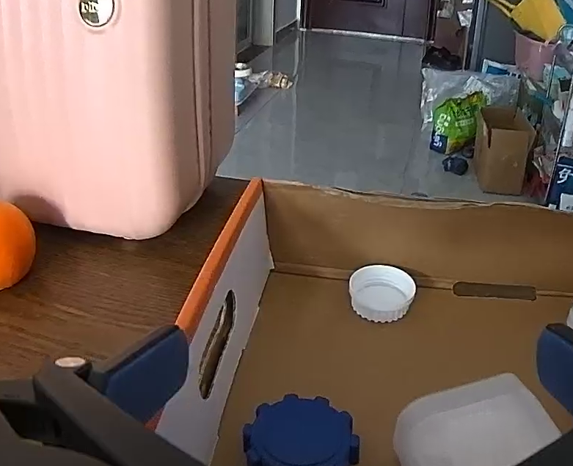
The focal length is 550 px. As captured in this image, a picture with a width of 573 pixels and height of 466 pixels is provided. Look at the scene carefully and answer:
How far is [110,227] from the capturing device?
382 mm

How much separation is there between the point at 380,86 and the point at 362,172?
3.882 feet

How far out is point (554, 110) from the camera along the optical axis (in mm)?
1827

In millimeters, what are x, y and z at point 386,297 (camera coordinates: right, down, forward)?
(60, 40, 331)

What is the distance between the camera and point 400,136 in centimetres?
259.2

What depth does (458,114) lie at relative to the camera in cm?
227.3

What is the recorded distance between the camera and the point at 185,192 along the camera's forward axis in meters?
0.377

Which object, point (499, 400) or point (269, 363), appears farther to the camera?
point (269, 363)

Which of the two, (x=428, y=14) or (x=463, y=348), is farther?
(x=428, y=14)

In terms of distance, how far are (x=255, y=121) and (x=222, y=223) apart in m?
2.371

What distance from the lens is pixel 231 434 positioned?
262 mm

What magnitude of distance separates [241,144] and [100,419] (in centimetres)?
246.5

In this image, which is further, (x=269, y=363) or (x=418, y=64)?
(x=418, y=64)

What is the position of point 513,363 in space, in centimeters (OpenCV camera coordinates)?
(13.1, 7.9, 29.8)

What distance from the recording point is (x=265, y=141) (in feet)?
8.289

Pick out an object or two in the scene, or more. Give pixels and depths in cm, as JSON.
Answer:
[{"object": "pink suitcase", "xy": [59, 58], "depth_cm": 31.9}, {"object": "white cap", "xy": [382, 293], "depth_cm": 33.4}, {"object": "blue ribbed lid", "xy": [299, 443], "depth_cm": 23.3}, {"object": "white plastic container", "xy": [474, 425], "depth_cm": 20.9}, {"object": "open cardboard box", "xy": [485, 234], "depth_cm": 33.0}]

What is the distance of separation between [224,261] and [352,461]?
0.114 meters

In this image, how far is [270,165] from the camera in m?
2.329
